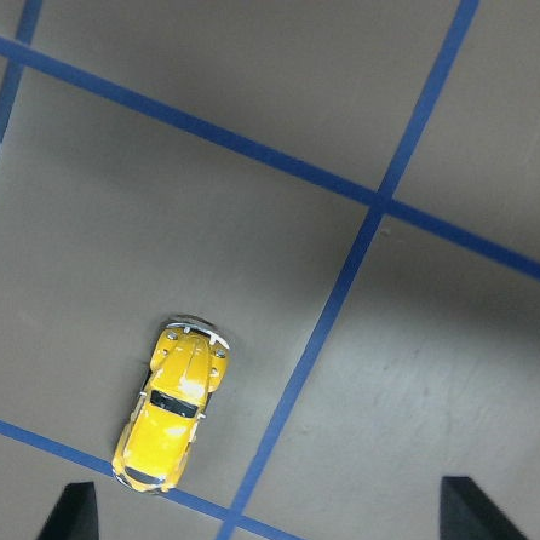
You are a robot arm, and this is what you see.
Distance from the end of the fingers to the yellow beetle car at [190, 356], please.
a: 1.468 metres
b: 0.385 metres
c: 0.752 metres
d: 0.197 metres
d
